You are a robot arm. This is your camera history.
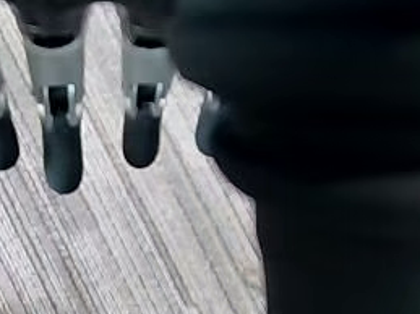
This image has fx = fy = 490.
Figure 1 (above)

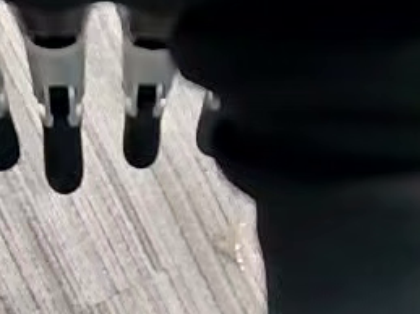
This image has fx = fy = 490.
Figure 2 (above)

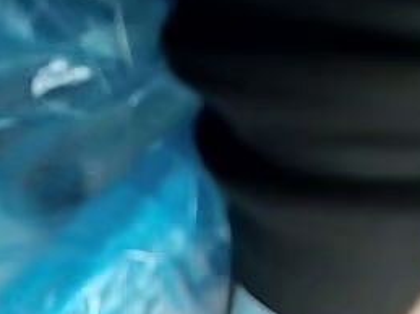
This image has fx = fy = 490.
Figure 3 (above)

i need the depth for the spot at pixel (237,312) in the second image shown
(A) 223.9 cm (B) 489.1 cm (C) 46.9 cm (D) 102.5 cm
(C) 46.9 cm
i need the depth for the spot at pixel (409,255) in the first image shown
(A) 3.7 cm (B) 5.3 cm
(B) 5.3 cm
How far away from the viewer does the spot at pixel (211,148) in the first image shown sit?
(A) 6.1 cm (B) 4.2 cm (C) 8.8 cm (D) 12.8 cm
(A) 6.1 cm
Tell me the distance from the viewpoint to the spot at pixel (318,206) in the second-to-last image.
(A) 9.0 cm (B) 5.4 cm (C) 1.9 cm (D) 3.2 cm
(B) 5.4 cm
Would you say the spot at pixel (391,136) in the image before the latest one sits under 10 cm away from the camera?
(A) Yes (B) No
(A) Yes
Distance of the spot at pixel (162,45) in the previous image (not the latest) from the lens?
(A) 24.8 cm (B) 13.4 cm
(B) 13.4 cm
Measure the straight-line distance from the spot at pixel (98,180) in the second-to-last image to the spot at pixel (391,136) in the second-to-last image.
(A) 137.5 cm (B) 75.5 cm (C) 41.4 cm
(C) 41.4 cm
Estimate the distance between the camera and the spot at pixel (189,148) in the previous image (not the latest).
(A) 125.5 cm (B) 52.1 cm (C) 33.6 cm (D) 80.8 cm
(B) 52.1 cm
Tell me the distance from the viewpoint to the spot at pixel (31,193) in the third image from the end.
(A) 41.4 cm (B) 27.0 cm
(A) 41.4 cm
